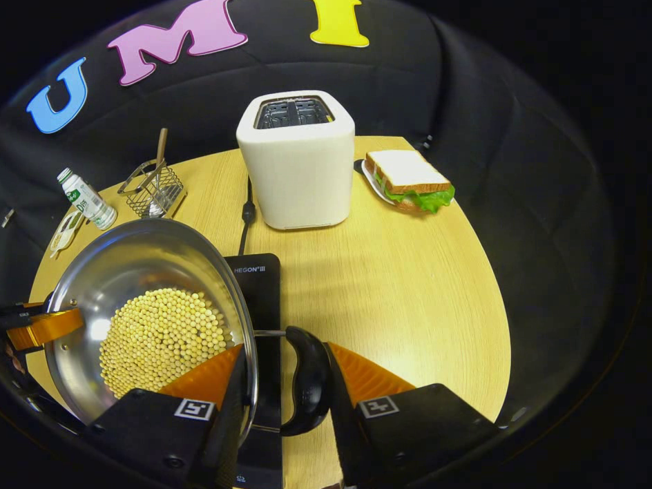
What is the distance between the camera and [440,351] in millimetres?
201

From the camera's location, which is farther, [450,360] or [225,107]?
[225,107]

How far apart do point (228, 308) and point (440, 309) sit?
230 millimetres

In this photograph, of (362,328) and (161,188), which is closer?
(362,328)

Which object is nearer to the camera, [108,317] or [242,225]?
[108,317]

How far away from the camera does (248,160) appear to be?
0.198 meters

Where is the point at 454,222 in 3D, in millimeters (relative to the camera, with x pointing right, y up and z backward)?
(200, 38, -304)

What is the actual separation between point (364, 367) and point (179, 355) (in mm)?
158

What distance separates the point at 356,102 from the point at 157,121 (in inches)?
22.81

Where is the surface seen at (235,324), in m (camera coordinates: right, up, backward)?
(-0.069, -0.072, -0.154)

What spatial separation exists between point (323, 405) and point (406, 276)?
0.205 m

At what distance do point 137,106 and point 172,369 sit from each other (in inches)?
27.66

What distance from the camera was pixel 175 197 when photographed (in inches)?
13.21

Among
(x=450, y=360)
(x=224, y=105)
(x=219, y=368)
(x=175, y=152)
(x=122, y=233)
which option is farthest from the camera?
(x=175, y=152)

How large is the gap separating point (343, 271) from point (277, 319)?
0.108 m

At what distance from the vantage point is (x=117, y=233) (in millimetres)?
145

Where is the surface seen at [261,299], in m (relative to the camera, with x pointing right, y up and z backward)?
(-0.060, -0.059, -0.198)

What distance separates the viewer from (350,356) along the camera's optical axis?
11.6 cm

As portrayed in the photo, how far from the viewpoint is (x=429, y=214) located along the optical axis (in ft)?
1.033

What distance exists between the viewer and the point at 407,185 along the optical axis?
0.920 feet

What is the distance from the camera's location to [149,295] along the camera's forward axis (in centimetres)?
17.4

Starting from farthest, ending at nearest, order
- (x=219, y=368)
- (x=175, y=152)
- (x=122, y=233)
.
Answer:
(x=175, y=152), (x=122, y=233), (x=219, y=368)

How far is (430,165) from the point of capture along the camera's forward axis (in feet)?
1.027
